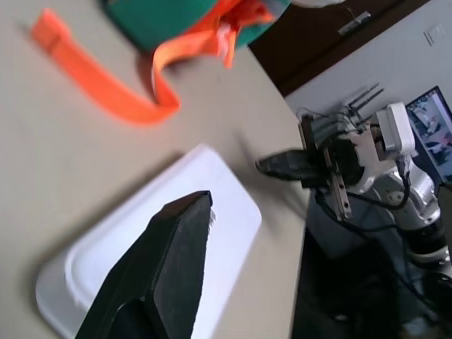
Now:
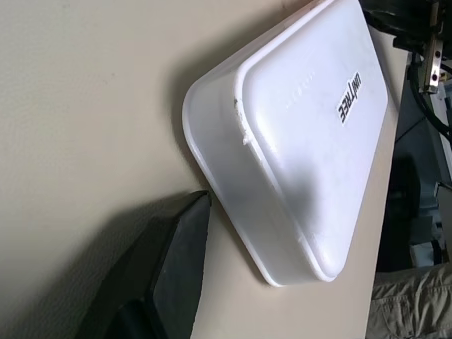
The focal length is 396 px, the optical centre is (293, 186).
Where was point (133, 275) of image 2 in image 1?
on the gripper
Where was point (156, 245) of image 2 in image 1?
on the gripper
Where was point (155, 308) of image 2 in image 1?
on the gripper
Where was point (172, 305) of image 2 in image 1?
on the gripper
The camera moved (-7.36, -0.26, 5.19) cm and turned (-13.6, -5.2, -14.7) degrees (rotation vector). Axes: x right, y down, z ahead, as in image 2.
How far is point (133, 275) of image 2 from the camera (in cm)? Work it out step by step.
Same point in image 1: it moves with the camera, so can't triangulate
Depth by eye ≈ 8.2 cm
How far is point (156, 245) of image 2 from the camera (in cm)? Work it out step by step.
Same point in image 1: it moves with the camera, so can't triangulate
Depth by eye ≈ 9.0 cm
